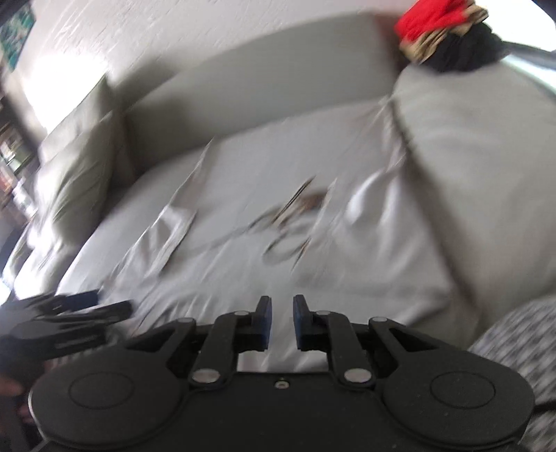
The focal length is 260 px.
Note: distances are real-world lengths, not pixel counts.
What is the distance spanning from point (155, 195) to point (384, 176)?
1.677 feet

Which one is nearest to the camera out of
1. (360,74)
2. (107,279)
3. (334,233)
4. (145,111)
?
(334,233)

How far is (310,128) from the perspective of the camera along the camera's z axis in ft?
1.646

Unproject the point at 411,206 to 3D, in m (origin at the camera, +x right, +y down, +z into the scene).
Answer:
(0.132, -0.035, 0.241)

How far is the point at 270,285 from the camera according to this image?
228 millimetres

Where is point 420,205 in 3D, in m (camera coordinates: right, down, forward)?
(0.157, -0.040, 0.265)

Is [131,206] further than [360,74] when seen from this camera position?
Yes

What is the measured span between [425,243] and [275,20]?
29.26 inches

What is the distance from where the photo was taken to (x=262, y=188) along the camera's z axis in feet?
1.261

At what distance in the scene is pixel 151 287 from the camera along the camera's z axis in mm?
293

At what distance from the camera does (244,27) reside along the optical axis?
575 mm

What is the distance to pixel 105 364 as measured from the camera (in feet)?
0.166

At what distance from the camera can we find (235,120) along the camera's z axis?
2.119 ft

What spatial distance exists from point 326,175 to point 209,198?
0.205m

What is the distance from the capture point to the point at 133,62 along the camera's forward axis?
2.211 ft

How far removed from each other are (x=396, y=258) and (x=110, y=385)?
0.209 metres

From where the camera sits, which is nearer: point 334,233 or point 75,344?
point 75,344

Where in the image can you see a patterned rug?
(521, 334)
